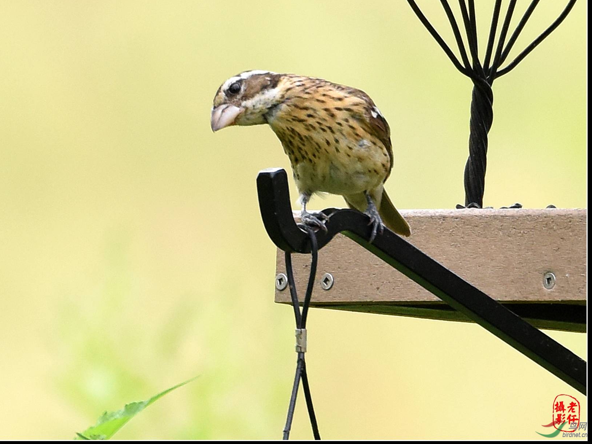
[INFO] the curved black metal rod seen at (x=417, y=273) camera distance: 91.4 cm
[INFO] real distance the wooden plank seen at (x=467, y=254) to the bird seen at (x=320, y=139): 15.0 cm
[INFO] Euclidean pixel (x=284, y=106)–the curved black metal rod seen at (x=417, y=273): 27.6 cm
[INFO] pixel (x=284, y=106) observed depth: 115.0 cm
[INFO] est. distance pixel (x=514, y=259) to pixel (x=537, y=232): 2.7 cm
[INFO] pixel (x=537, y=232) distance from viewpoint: 109.0 cm
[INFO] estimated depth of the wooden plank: 111.5 cm
